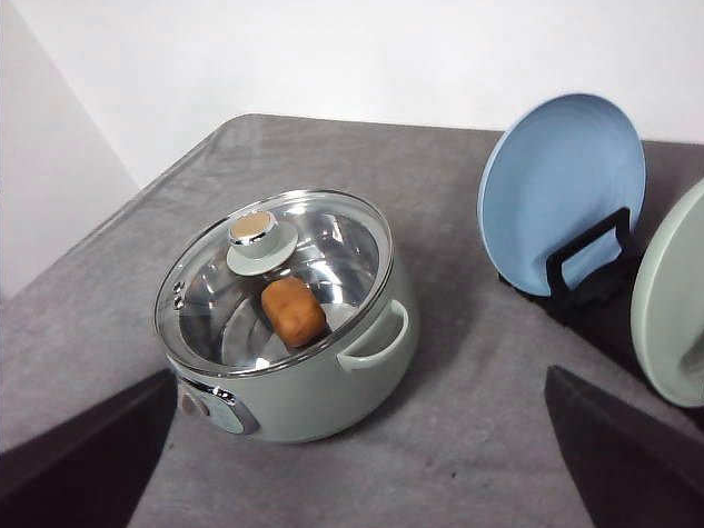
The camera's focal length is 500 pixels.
* **more distant: point (196, 177) or point (592, 288):** point (196, 177)
* **viewer distance to point (175, 404):** 106 mm
* **far object point (390, 476) vs point (261, 207):** point (261, 207)
* **depth at point (150, 328):** 687 mm
* **point (39, 131) camera range:** 1389 mm
* **true distance point (39, 131) to point (175, 404):** 1568 mm
* **point (592, 288) to point (261, 207) straight line:** 364 mm
